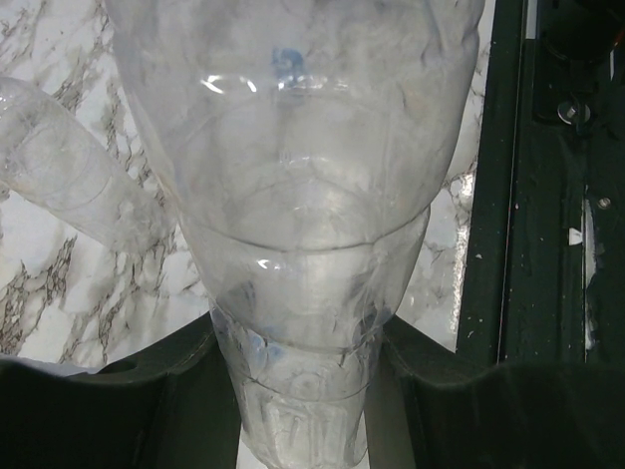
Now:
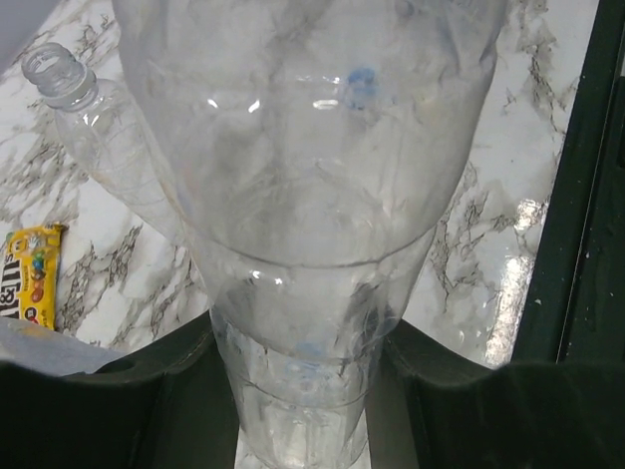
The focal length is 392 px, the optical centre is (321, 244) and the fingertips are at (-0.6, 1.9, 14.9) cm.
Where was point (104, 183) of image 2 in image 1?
[22, 191]
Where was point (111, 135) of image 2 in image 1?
[23, 139]
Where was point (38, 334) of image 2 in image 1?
out of view
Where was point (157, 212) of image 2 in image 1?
[88, 216]
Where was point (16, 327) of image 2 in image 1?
out of view
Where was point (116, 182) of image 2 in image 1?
[34, 187]
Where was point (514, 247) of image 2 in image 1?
[451, 208]
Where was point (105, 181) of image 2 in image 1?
[22, 188]
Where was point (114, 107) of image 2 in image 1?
[20, 108]
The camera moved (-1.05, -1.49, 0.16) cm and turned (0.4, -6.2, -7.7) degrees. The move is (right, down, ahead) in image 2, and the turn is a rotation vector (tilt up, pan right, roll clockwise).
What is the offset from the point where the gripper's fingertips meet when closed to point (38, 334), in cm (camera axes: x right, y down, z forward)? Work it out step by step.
Match in image 1: out of view, so can't triangulate
Depth by eye ≈ 19.8 cm
Right of the camera ≈ -14.5 cm
Down from the camera ≈ 4.6 cm
Offset = (right, down, depth) − fingertips = (-14.5, 4.6, 19.8) − (-0.6, 1.9, 14.9) = (-13.9, 2.7, 4.9) cm
If I closed now, would that point be between the fingertips? no
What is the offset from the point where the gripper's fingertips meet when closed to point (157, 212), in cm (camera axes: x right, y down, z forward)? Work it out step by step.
Match in image 1: (88, 216)
Lens distortion: small
With the camera's turn undone = (88, 216) rotated by (-0.4, 6.2, 7.7) degrees = (147, 194)
Parallax in y = 194 − 212 = -18 px
Pixels from centre = 194 − 244 = -50 px
Depth = (focal length × move down − pixels from centre × move ahead) ÷ parallax = (392 × (-1.49) − (-50) × 0.16) ÷ (-18) = (-584.08 − (-8)) ÷ (-18) = -576.08 ÷ (-18) = 32.0 cm
Right of the camera = (x − centre x) × depth ÷ focal length = (157 − 321) × 32.0 ÷ 392 = -13.4 cm
Down from the camera = (y − centre y) × depth ÷ focal length = (212 − 244) × 32.0 ÷ 392 = -2.6 cm
Offset = (right, down, depth) − fingertips = (-13.4, -2.6, 32.0) − (-0.6, 1.9, 14.9) = (-12.8, -4.5, 17.1) cm
If I closed now, would that point be between the fingertips? no
